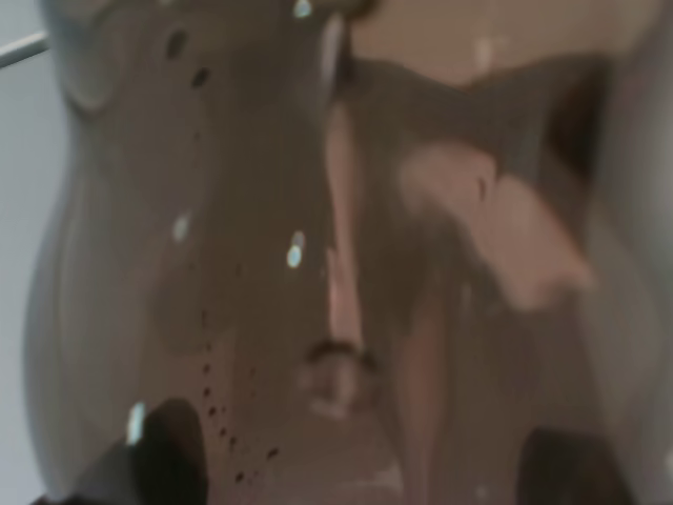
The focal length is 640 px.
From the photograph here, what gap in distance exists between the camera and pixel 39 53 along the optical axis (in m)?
0.289
